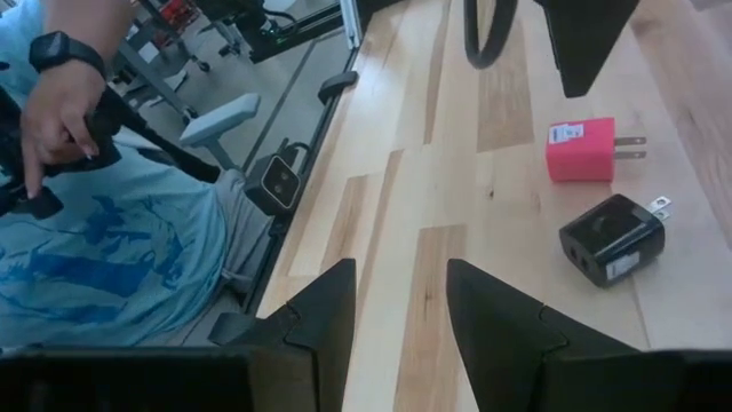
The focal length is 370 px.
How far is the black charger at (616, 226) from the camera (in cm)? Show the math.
True size ≈ 3.9 cm
Endpoints: (601, 202), (642, 266)
Size in the image = √((642 − 601)² + (266 − 202)²) = 76 px
Distance = focal length × true size / size in the image = 370 × 3.9 / 76 = 19.0 cm
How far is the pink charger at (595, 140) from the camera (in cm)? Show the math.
True size ≈ 4.0 cm
Endpoints: (595, 119), (595, 180)
Size in the image = 180 − 119 = 61 px
Distance = focal length × true size / size in the image = 370 × 4.0 / 61 = 24.3 cm
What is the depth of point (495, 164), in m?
0.302
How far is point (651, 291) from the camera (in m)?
0.197
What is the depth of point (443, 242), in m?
0.279
